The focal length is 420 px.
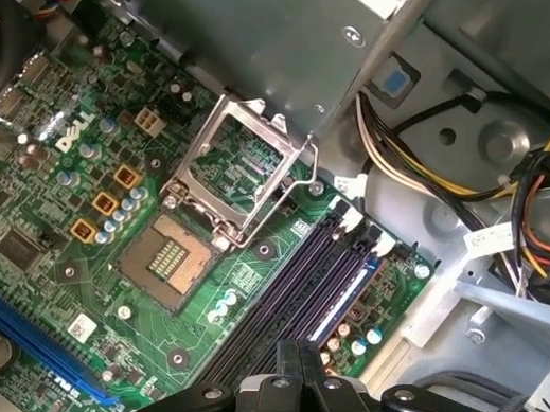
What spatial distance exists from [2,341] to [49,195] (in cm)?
8.1

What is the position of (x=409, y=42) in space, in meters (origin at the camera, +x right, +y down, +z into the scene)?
(0.077, -0.093, 0.243)

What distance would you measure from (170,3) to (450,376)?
0.235 metres

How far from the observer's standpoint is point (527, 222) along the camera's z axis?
7.65 inches

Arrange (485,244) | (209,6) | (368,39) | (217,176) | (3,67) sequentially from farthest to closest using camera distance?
(217,176), (485,244), (3,67), (209,6), (368,39)

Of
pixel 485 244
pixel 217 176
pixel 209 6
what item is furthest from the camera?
pixel 217 176

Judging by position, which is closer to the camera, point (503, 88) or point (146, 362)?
point (146, 362)

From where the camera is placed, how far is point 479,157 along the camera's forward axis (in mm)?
240

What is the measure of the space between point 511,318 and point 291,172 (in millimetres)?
136

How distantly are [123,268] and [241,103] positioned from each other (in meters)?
0.106

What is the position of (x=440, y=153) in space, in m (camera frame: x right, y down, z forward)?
(0.093, -0.030, 0.239)

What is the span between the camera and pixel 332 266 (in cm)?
22.0

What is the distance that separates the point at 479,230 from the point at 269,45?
0.443 ft

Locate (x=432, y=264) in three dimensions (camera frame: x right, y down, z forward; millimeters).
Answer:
(89, 33, 235)

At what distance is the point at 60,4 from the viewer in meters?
0.198

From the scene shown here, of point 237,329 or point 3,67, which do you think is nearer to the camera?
point 3,67

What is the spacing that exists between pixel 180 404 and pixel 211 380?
126 mm

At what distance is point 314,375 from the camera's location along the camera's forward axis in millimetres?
122

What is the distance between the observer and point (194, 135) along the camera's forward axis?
0.228m

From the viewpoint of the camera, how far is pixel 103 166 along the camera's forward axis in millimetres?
226

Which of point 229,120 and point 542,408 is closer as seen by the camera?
point 542,408

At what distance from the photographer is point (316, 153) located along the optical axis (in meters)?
0.204

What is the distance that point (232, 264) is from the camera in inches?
8.82
